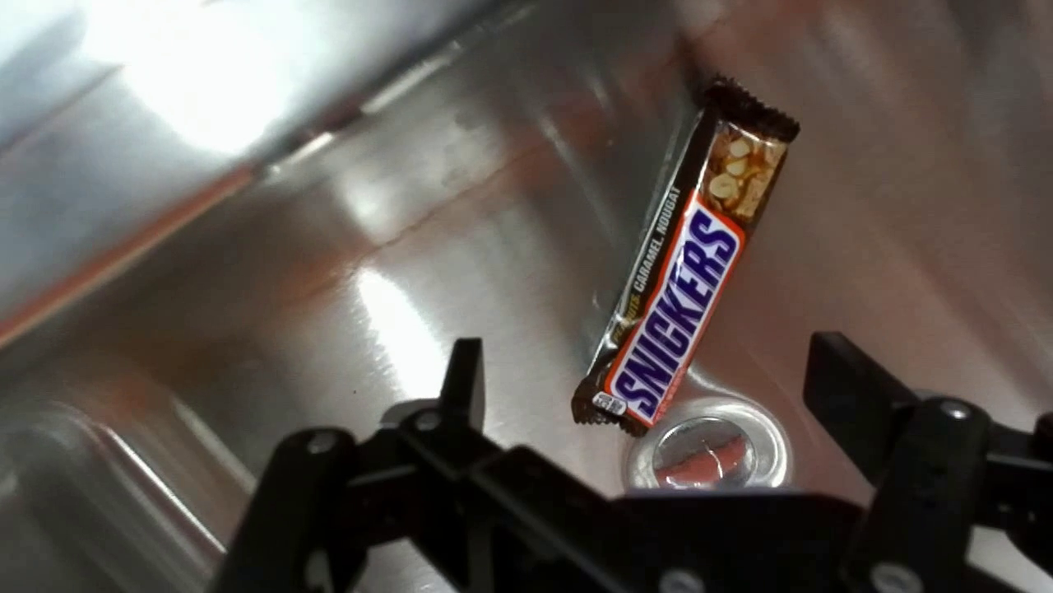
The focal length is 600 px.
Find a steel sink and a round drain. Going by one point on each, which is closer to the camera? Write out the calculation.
Steel sink: pixel (494, 271), depth: about 22.6 cm
Round drain: pixel (773, 461), depth: about 25.2 cm
Depths: 22.6 < 25.2
Answer: steel sink
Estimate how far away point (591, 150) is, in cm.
21.1
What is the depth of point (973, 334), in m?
0.23
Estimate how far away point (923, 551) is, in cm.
7.4
